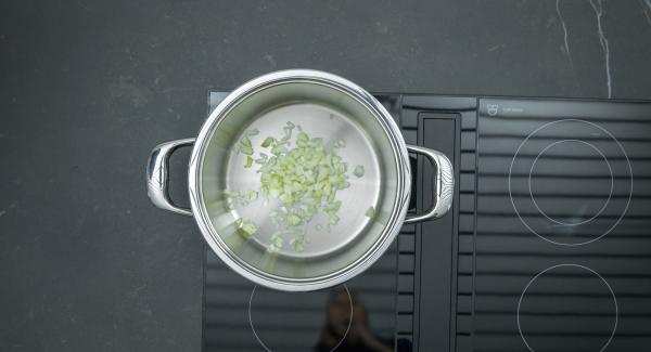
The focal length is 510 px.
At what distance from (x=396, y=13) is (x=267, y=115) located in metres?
0.32

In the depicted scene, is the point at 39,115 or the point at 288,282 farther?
the point at 39,115

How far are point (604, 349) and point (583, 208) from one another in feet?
0.84

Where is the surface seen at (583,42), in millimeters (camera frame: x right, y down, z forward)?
(494, -256, 975)

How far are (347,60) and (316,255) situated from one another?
0.37 metres

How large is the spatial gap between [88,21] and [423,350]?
856 millimetres

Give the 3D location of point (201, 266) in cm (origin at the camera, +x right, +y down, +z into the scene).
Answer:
(-23, 17, 96)

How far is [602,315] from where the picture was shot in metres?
0.91

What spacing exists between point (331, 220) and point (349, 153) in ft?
0.42

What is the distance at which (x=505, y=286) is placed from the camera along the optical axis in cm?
89

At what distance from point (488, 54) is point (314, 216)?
451 mm

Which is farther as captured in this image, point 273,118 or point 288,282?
point 273,118

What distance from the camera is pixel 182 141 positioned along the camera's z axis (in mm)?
811

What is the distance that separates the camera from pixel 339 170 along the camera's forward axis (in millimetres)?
900

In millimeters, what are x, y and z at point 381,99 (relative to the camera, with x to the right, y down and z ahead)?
(95, -131, 866)

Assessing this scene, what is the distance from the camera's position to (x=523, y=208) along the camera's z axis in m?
0.90

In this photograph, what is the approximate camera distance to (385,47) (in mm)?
961

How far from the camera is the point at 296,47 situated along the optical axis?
0.96m

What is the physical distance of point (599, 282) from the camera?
0.91m

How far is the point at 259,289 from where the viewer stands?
0.87 metres
